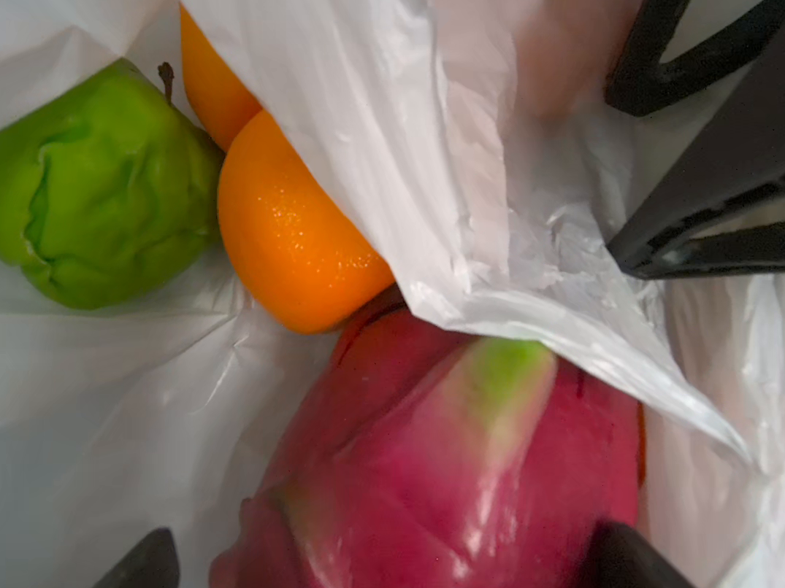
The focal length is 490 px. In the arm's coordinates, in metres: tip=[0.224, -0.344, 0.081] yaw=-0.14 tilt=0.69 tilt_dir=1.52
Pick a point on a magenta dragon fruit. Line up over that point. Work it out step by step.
Magenta dragon fruit: at (445, 470)
Where the gripper would land: (380, 549)
Error right in the image ≈ 0.013 m
Error up in the image ≈ 0.015 m
Image right, in the arm's axes = (cos(yaw), sin(yaw)) = (cos(-0.14), sin(-0.14)) = (0.990, -0.140)
Image up, in the arm's axes = (-sin(yaw), cos(yaw)) = (0.140, 0.990)
Move = error right × image right + error up × image up = 0.013 × (0.990, -0.140) + 0.015 × (0.140, 0.990) = (0.015, 0.013) m
New position = tip + move = (0.224, -0.344) + (0.015, 0.013) = (0.239, -0.331) m
Length of the move = √(0.015² + 0.013²) = 0.01985 m
Lined up before the move (within 0.02 m)? 0.01985 < 0.02, so yes
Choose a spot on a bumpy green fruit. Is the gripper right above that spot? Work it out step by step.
Bumpy green fruit: at (97, 189)
Where the gripper would land: (380, 549)
Error right in the image ≈ -0.067 m
Error up in the image ≈ 0.071 m
Image right, in the arm's axes = (cos(yaw), sin(yaw)) = (cos(-0.14), sin(-0.14)) = (0.990, -0.140)
Image up, in the arm's axes = (-sin(yaw), cos(yaw)) = (0.140, 0.990)
Move = error right × image right + error up × image up = -0.067 × (0.990, -0.140) + 0.071 × (0.140, 0.990) = (-0.056, 0.080) m
New position = tip + move = (0.224, -0.344) + (-0.056, 0.080) = (0.168, -0.264) m
Length of the move = √((-0.056)² + 0.080²) = 0.098 m
Lined up (within 0.02 m)? 0.098 ≥ 0.02, so no
